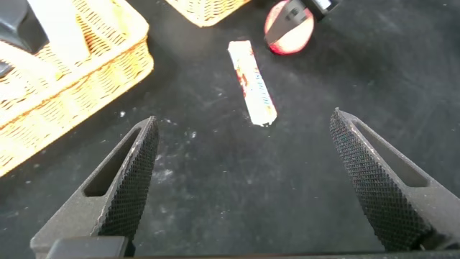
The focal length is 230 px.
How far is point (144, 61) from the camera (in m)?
0.296
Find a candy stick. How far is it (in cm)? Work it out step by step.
Location: (251, 82)
Edge pixels: (240, 86), (262, 79)
Apparent size = sqrt((262 - 240)^2 + (86 - 79)^2) = 23 px
Real size ≈ 3.1 cm
Distance = focal length * real size / apparent size = 230 * 3.1 / 23 = 31.0 cm
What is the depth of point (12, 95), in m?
0.264
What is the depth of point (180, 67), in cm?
32.5
